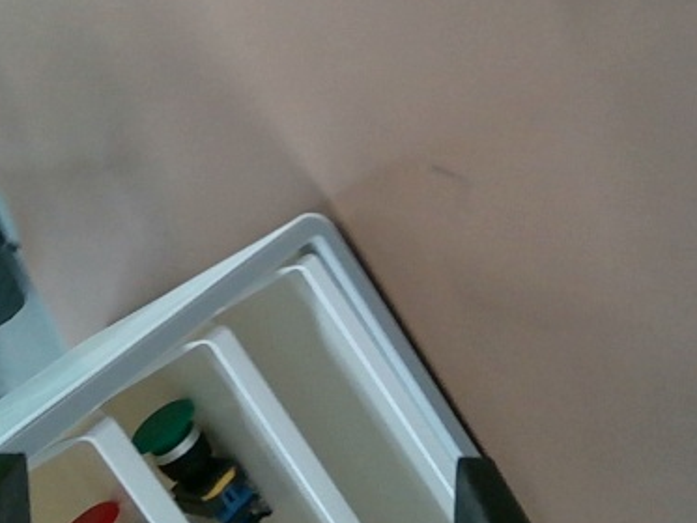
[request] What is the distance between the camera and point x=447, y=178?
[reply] 319 millimetres
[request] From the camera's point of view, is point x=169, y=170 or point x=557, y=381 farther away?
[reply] point x=169, y=170
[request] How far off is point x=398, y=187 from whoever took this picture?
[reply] 339 millimetres
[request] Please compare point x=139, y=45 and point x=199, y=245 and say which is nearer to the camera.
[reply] point x=139, y=45
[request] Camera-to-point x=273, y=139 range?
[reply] 375 millimetres
